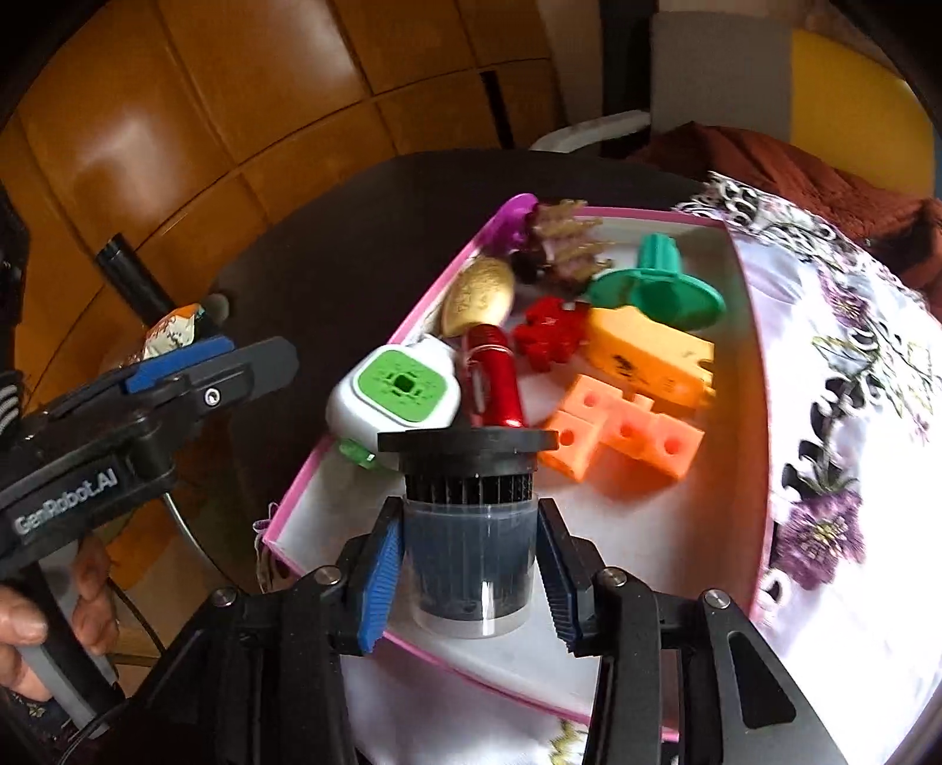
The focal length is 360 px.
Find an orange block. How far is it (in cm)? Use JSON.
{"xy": [574, 455], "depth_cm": 13.8}
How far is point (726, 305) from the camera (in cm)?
17.6
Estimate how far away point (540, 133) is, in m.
0.989
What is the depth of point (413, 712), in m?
0.107
